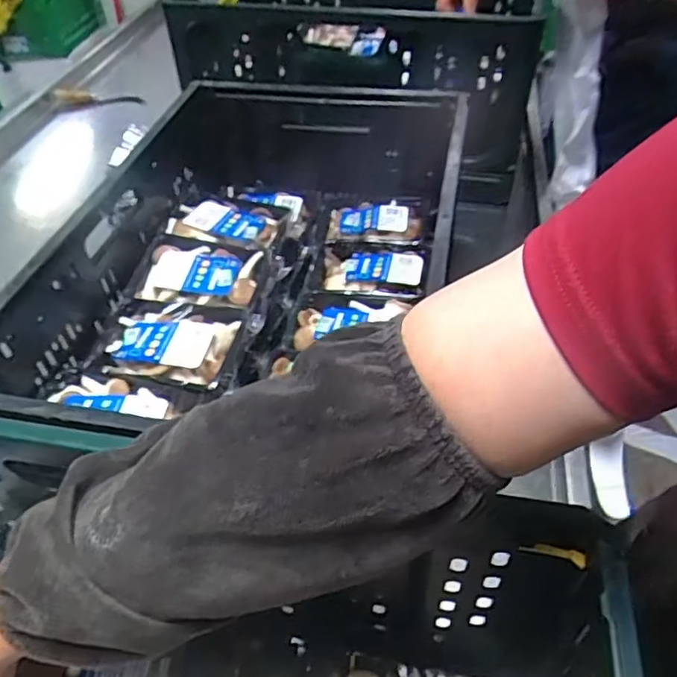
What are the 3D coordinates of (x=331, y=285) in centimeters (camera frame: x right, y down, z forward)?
(-1.0, -7.6, 85.2)

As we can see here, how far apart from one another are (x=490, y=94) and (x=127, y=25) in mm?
1577

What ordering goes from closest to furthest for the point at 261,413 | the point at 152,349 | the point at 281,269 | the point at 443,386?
the point at 443,386
the point at 261,413
the point at 152,349
the point at 281,269

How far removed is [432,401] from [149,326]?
0.508m

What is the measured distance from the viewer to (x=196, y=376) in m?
0.616

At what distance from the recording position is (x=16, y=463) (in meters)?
0.371

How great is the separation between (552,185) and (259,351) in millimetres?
672

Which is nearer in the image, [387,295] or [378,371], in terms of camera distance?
[378,371]

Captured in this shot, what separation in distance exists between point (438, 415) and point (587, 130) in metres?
0.984

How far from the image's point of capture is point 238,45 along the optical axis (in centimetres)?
99.1

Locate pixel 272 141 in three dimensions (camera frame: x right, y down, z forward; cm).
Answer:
(-10.3, -30.9, 92.7)

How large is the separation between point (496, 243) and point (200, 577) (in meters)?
1.015

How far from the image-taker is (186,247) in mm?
770

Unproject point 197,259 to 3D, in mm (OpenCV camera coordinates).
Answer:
(-176, -99, 741)

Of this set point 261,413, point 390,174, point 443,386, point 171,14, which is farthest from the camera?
point 390,174

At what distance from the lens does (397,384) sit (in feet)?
0.720

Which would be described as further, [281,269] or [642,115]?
[642,115]

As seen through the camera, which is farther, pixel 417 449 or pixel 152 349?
pixel 152 349

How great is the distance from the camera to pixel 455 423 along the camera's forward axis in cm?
21.0

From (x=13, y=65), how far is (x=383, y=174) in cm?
172.9

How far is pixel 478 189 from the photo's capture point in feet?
3.611

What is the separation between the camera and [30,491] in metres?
0.407

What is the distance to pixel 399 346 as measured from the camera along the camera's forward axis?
0.229 metres
